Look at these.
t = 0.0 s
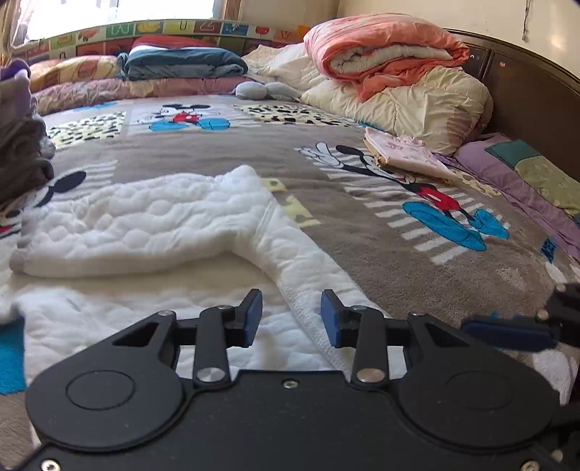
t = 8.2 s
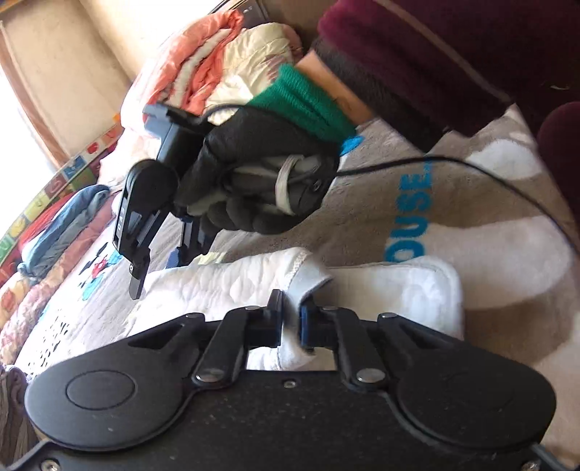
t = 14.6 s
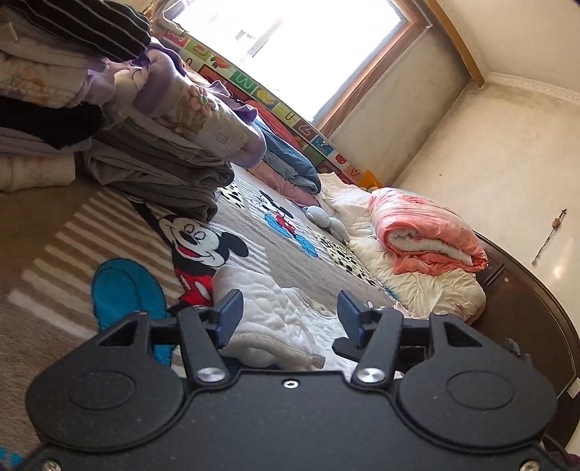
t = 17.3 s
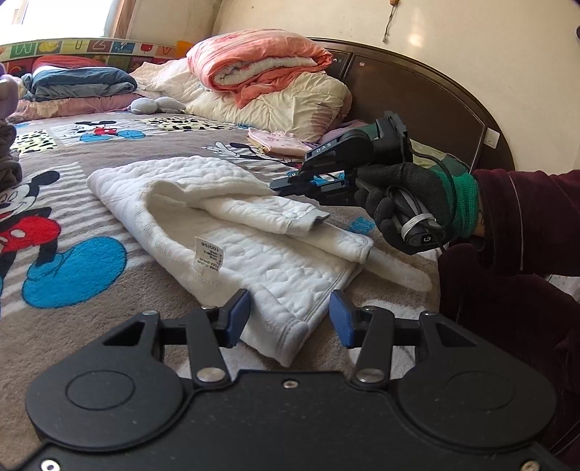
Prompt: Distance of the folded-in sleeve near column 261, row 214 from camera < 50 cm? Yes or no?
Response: yes

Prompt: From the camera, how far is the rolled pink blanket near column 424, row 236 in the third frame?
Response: roughly 106.5 cm

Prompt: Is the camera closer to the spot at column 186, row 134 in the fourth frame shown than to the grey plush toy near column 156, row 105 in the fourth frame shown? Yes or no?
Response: yes

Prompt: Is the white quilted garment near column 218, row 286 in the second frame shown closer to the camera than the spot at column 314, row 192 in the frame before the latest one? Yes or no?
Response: yes

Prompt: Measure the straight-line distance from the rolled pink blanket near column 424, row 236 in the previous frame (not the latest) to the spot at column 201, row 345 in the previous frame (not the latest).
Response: roughly 116.0 cm

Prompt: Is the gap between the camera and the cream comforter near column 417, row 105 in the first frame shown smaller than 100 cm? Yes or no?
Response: yes

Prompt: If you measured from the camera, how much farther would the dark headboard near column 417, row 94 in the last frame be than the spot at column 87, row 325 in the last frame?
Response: roughly 90.0 cm

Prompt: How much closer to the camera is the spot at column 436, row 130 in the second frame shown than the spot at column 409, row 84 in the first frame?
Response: 58.7 cm

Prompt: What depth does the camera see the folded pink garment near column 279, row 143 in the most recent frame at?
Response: roughly 70.3 cm

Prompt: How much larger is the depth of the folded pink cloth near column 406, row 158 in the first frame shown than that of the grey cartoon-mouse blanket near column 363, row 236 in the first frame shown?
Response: roughly 19.4 cm

